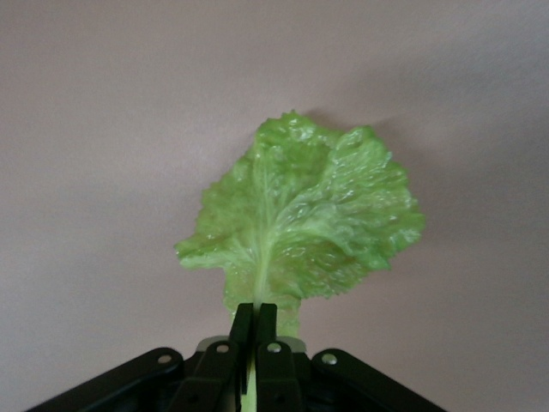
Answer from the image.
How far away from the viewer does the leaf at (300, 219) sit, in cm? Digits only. 17.0
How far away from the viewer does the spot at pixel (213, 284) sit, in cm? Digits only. 27.9
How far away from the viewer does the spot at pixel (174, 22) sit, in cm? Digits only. 23.2
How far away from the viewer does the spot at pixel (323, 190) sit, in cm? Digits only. 17.1
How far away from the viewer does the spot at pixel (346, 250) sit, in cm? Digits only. 17.0
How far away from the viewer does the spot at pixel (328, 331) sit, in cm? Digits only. 27.2
